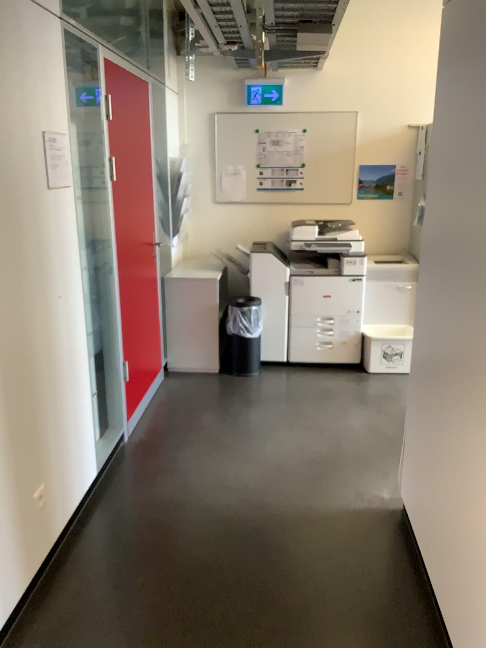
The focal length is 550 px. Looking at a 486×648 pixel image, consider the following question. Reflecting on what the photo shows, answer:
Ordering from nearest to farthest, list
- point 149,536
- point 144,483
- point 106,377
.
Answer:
point 149,536 < point 144,483 < point 106,377

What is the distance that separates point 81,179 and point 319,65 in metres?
2.56

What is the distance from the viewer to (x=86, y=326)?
2859 mm

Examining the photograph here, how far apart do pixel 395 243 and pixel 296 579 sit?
3345 millimetres

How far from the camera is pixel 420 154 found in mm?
4605

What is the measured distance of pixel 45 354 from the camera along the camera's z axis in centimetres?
213

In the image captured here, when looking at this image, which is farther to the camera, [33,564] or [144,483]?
[144,483]

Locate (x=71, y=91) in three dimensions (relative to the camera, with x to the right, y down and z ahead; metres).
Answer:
(-0.79, -1.04, 2.51)

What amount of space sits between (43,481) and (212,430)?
1399 mm

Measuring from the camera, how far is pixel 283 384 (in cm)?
414

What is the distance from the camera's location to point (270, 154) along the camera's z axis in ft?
15.3

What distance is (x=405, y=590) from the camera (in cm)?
210

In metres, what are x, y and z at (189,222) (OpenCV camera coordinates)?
(-0.46, -0.83, 4.84)

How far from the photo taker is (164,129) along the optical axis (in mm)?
4055

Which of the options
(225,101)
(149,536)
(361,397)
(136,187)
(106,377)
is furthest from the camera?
(225,101)

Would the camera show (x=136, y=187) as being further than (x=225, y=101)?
No

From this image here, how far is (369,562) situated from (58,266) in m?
1.76

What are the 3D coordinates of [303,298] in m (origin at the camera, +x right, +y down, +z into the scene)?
(0.49, -0.14, 4.30)

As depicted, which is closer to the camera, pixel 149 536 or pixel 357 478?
pixel 149 536

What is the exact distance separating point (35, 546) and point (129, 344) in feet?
4.92

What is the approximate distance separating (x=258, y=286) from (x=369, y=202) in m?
1.30

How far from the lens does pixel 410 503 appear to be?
2326 mm

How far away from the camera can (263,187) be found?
476cm
